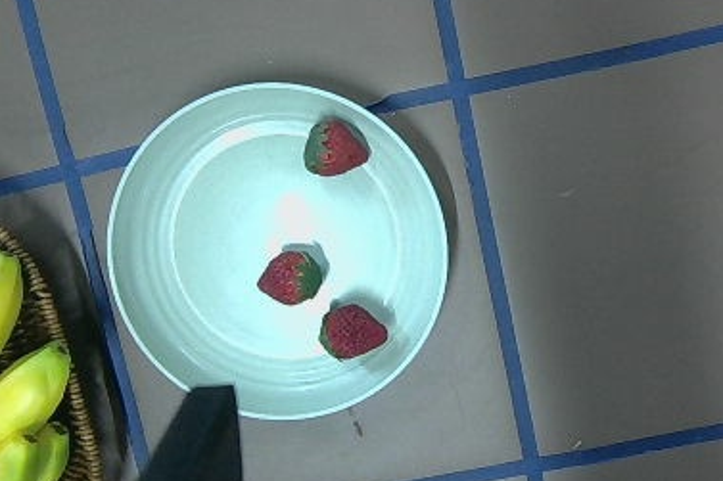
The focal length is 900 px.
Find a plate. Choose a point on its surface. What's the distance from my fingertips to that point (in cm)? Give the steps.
Where the fingertips would meet: at (507, 400), depth ≈ 15.9 cm
Plate: at (198, 246), depth ≈ 53.5 cm
Ahead = object depth − fingertip depth = 53.5 − 15.9 = 37.6 cm
Right of the fingertips ≈ -15.7 cm
Down from the fingertips ≈ -0.1 cm
Total distance = √(ahead² + right² + down²) = √(37.6² + (-15.7)² + (-0.1)²) = 40.7 cm
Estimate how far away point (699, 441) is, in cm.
54.9
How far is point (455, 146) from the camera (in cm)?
52.7
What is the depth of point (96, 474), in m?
0.525
